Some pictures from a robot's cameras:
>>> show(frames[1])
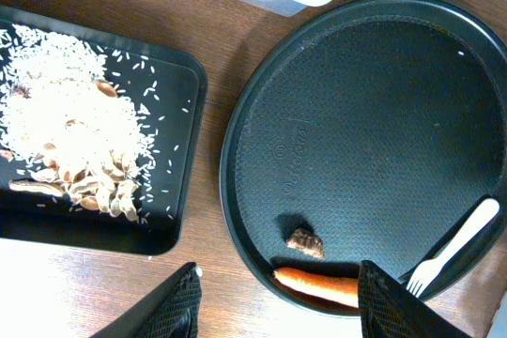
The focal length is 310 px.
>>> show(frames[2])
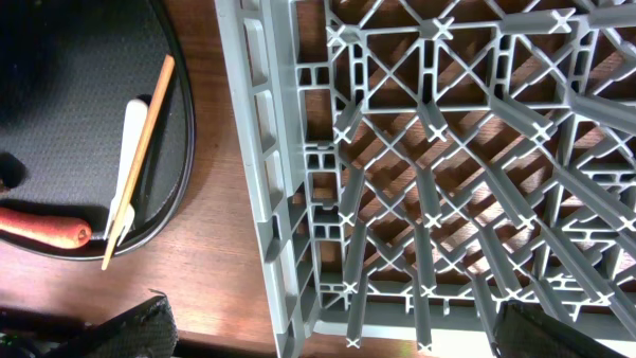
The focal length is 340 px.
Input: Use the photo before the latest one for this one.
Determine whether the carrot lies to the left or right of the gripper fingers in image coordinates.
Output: right
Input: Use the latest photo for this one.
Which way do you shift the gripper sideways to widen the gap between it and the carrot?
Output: right
